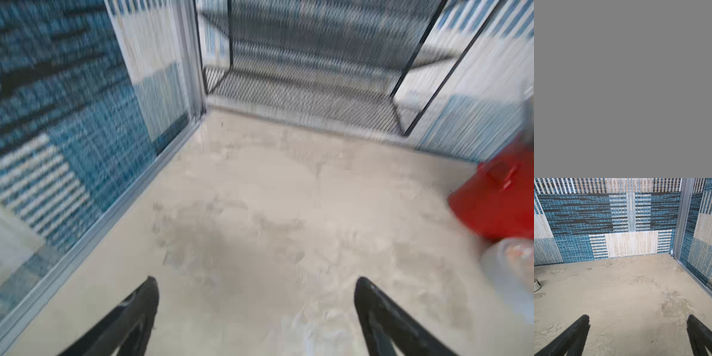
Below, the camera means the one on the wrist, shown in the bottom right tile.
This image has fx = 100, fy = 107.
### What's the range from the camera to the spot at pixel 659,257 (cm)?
The depth is 46.4 centimeters.

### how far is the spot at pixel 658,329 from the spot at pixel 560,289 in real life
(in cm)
About 31.0 centimeters.

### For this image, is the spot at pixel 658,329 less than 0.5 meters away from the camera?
Yep.

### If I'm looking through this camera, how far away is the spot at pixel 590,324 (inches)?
Maybe 9.4 inches.

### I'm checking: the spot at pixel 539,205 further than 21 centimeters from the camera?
Yep.

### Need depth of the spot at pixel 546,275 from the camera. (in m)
That's 0.426 meters.

